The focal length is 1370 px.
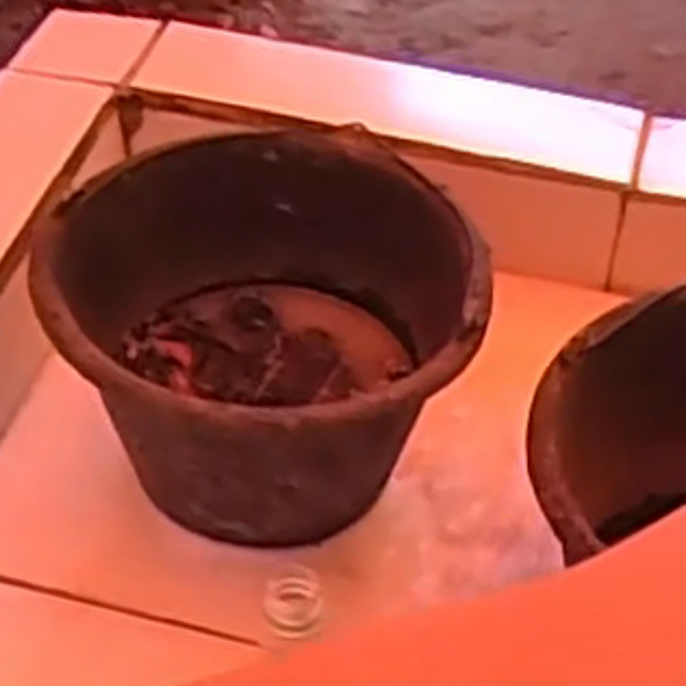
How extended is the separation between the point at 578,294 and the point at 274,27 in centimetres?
76.0

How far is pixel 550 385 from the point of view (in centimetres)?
76.8

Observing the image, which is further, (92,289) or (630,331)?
(92,289)

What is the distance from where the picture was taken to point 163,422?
0.779m

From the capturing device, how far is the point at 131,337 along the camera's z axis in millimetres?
943

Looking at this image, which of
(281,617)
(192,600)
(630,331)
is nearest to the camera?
(281,617)

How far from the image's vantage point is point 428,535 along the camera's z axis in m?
0.914

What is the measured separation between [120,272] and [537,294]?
340 mm

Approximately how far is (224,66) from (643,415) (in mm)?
494

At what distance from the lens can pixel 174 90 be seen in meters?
1.107

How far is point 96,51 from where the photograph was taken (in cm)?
113.5

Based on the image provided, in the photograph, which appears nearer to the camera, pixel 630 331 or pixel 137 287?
pixel 630 331

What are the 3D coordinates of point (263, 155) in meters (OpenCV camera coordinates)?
(-0.054, -0.125, 0.934)

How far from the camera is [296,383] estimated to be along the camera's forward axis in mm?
921

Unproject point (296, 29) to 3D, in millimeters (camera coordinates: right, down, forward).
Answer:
(-60, -395, 1782)

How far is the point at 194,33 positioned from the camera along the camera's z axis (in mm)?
1119

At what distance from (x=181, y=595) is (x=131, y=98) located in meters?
0.427

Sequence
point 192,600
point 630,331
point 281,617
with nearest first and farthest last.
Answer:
1. point 281,617
2. point 630,331
3. point 192,600

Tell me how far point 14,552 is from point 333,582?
216 millimetres

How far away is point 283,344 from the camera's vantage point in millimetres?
945

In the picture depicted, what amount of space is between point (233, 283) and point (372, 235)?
11.2 centimetres

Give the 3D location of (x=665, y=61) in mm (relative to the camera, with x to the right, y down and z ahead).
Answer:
(381, -329, 1666)
